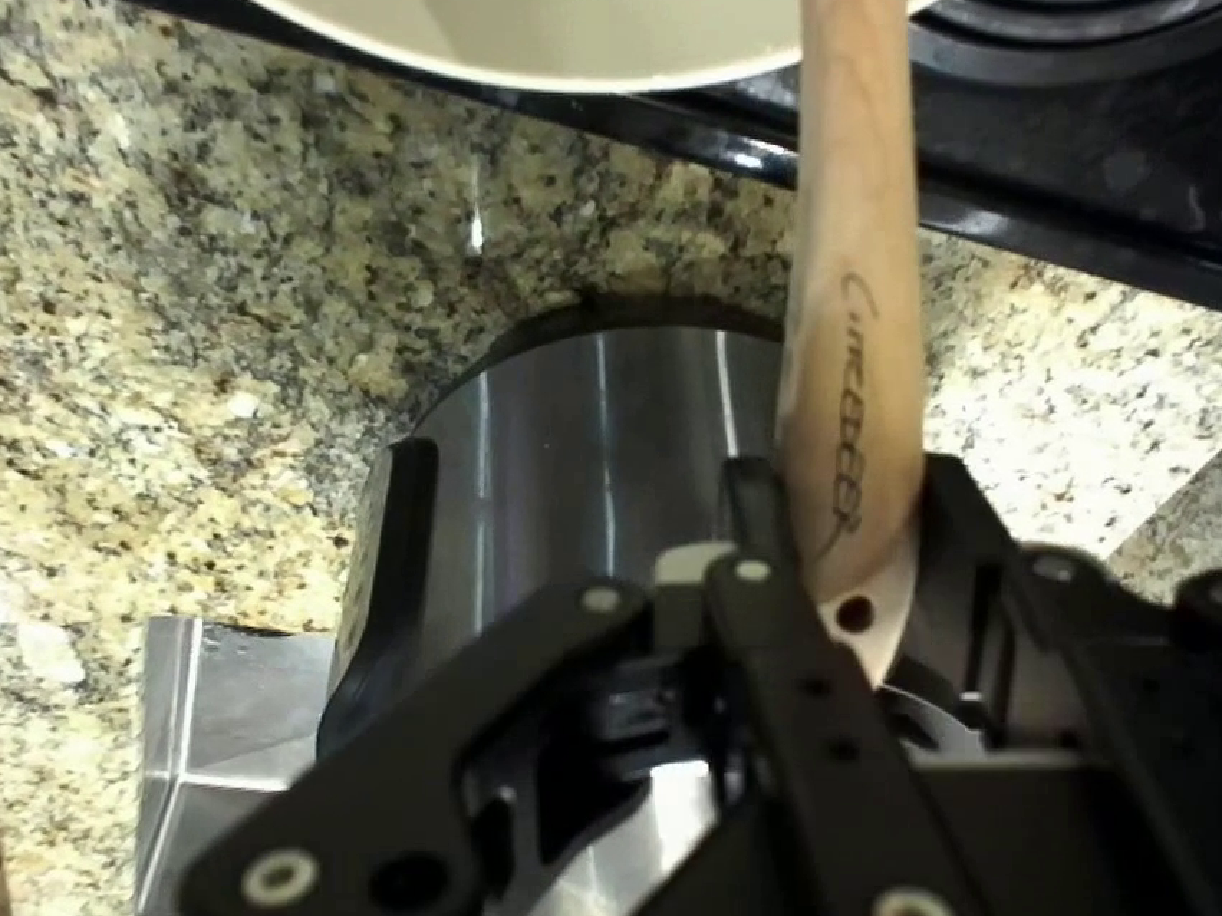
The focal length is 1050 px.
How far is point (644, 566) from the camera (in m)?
0.33
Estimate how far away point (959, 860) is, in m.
0.07
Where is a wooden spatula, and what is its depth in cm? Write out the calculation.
Pixel: (849, 402)
Endpoints: (790, 293), (919, 297)
Apparent size = √((919 − 790)² + (297 − 293)²) = 129 px
Actual size ≈ 2.0 cm
Distance from the camera = focal length × actual size ÷ apparent size = 1050 × 2.0 ÷ 129 = 16.3 cm
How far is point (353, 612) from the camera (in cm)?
38.1
